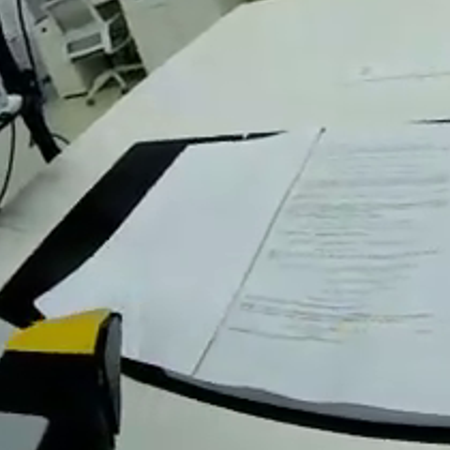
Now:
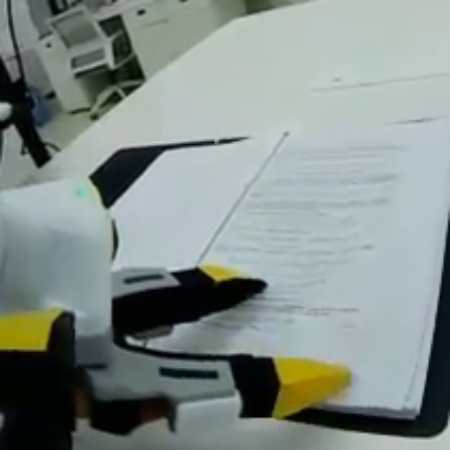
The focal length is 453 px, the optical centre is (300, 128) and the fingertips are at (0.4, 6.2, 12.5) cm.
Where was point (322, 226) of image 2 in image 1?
[378, 229]
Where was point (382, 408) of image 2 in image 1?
out of view
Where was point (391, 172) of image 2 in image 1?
[441, 173]
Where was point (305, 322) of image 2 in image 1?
[374, 330]
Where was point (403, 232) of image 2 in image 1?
out of view
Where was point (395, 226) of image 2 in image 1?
out of view
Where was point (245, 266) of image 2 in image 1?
[300, 272]
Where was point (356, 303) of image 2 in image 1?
[427, 308]
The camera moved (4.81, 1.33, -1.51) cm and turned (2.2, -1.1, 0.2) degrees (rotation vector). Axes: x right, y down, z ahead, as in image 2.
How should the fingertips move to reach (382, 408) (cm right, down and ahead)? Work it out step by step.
Same point in image 1: out of view, so can't triangulate
Depth by eye ≈ 19.6 cm
Right of the camera ≈ 4.1 cm
Down from the camera ≈ 14.2 cm
From the fingertips = (right, down, depth) − fingertips = (4.1, 14.2, 19.6) − (0.4, 6.2, 12.5) = (3.7, 8.0, 7.1) cm
Between the fingers? no
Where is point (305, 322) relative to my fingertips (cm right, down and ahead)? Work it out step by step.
Same point in image 1: (374, 330)
Lens distortion: too large to triangulate
Depth by eye ≈ 25.9 cm
Right of the camera ≈ 0.3 cm
Down from the camera ≈ 11.8 cm
From the fingertips = (right, down, depth) − fingertips = (0.3, 11.8, 25.9) − (0.4, 6.2, 12.5) = (-0.1, 5.6, 13.4) cm
Between the fingers? no
